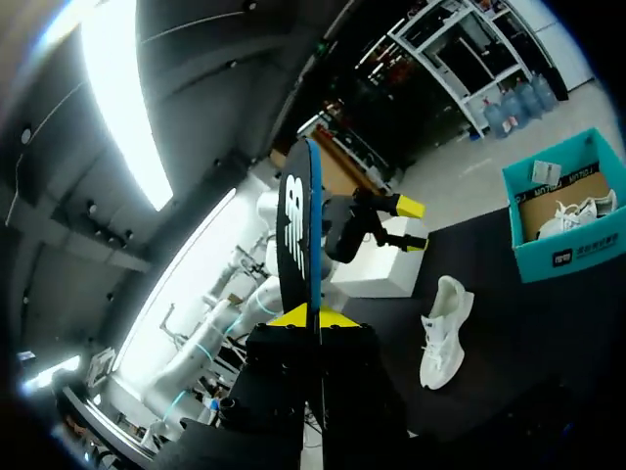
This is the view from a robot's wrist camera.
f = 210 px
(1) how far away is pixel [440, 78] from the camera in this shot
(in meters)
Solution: 1.712 meters.
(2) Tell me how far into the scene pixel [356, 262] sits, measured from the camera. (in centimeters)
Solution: 85.8 centimeters.
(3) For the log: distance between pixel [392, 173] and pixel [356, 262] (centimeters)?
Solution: 304.6 centimeters.
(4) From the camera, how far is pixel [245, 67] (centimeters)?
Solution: 250.6 centimeters.
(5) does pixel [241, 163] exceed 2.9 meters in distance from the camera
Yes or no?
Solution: Yes.
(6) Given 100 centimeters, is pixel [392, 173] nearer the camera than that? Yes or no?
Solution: No.
